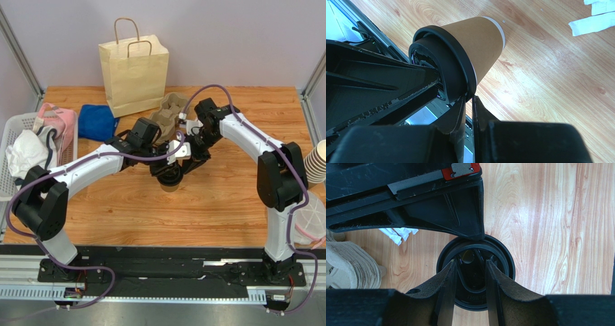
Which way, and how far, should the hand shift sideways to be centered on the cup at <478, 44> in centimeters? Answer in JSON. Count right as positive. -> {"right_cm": 1.1}
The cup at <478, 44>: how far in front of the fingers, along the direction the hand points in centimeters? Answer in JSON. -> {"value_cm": 4.1}
